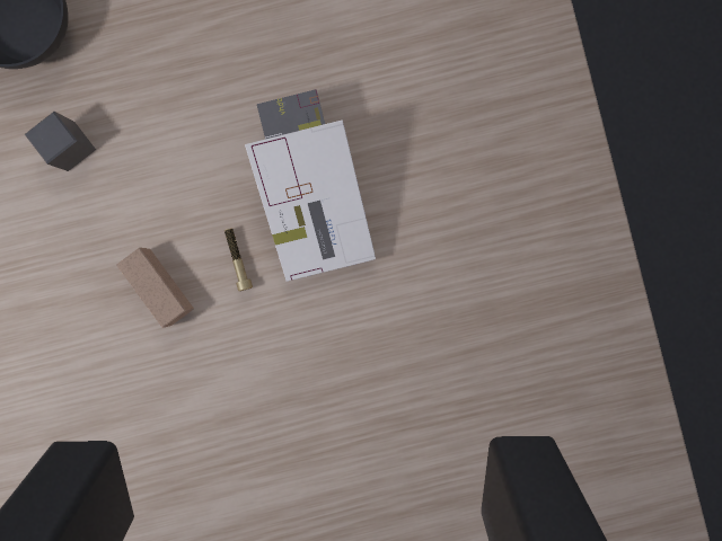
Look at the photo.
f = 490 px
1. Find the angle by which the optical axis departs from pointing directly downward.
About 1°
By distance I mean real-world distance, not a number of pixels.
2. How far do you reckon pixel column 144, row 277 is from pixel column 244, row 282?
About 0.078m
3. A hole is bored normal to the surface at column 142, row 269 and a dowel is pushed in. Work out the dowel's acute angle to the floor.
About 90°
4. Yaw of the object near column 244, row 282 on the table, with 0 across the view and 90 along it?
About 74°
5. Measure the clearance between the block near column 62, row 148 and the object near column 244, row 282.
About 0.130m
